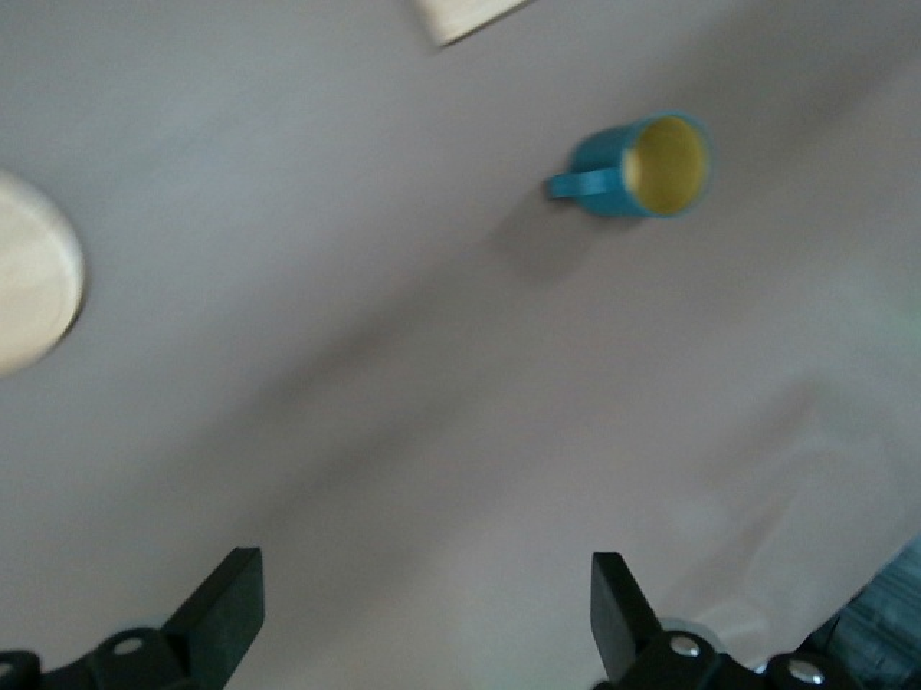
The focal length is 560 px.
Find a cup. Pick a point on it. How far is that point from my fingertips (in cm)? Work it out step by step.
Where the fingertips would meet: at (429, 561), depth: about 16.4 cm
Cup: at (643, 166), depth: about 48.8 cm
Forward = object depth - fingertip depth = 48.8 - 16.4 = 32.4 cm
Right of the fingertips: about 16.8 cm
Down from the fingertips: about -22.5 cm
Total distance = sqrt(forward^2 + right^2 + down^2) = sqrt(32.4^2 + 16.8^2 + (-22.5)^2) = 42.9 cm
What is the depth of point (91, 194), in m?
0.395
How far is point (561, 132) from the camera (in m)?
0.502
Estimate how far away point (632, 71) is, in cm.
51.1
